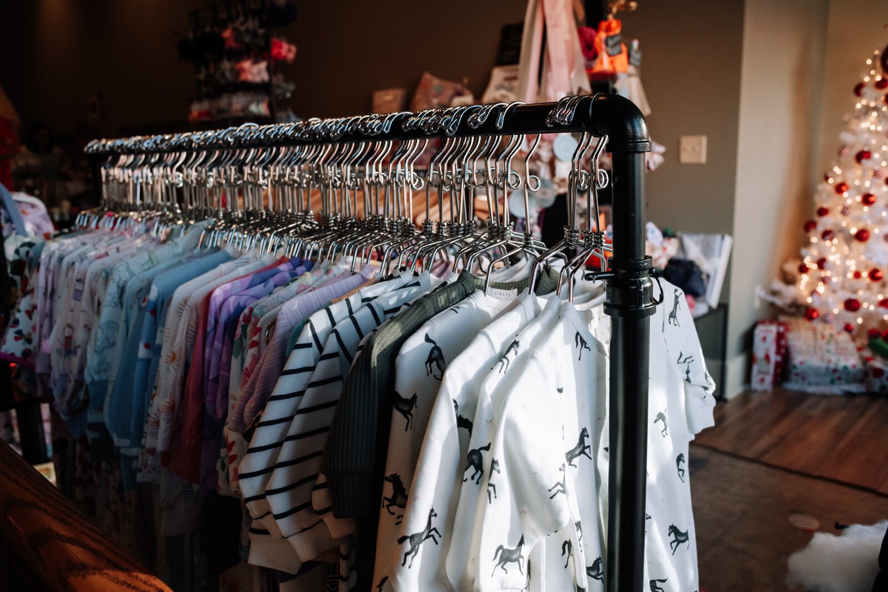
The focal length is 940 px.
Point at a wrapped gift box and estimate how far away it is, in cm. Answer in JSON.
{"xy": [821, 359], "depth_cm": 463.8}
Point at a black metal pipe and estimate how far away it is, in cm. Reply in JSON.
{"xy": [514, 121], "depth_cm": 137.2}
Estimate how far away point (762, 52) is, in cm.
447.8
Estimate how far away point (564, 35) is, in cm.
378.2
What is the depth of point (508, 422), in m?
1.23
